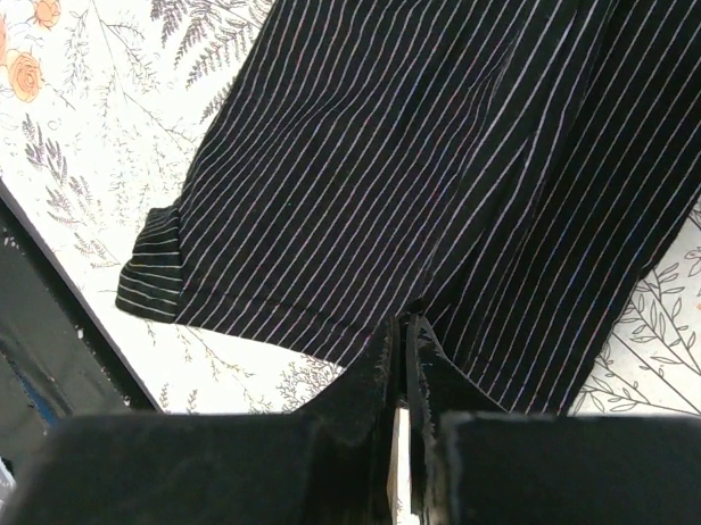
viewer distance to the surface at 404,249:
19.0 centimetres
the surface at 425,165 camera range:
18.7 centimetres
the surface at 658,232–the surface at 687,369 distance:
4.8 centimetres
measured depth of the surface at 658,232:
15.1 centimetres
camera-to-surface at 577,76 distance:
13.9 centimetres
